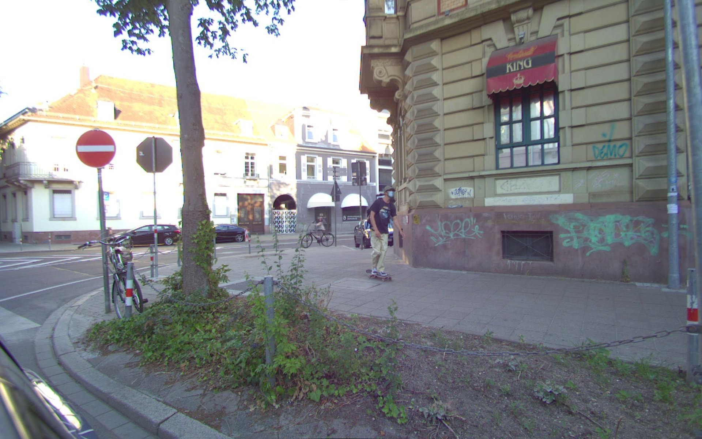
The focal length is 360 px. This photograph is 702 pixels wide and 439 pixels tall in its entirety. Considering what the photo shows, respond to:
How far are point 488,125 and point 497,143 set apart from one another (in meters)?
0.39

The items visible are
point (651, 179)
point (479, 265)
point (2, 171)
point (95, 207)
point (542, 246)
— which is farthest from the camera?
point (2, 171)

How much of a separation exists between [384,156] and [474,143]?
1393 inches

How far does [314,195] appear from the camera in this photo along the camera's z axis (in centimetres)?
3626

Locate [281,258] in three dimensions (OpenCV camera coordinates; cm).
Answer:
(-210, 128, 1189)

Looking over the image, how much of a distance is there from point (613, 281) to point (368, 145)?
36122 mm

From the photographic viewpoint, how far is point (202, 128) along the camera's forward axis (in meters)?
4.98

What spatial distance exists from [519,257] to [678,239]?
2.32m

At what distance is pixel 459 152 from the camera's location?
7.71 metres

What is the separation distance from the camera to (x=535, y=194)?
6.83m

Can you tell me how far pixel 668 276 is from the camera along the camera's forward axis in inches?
223

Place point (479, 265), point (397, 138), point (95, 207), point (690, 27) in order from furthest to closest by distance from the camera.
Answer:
point (95, 207)
point (397, 138)
point (479, 265)
point (690, 27)

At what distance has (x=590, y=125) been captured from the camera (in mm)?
6346

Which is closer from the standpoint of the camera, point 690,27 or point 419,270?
point 690,27

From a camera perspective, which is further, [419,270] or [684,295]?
[419,270]

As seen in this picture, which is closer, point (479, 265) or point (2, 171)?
point (479, 265)

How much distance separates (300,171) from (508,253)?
2976cm

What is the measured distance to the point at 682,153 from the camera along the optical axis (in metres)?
5.42

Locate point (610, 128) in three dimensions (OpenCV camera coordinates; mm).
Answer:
(4510, -1481, 6200)

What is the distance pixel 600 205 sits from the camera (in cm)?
619

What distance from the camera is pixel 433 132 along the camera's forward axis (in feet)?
25.9

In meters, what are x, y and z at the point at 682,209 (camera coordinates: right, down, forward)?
(4.91, -0.13, 5.32)

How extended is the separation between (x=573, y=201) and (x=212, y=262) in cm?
607
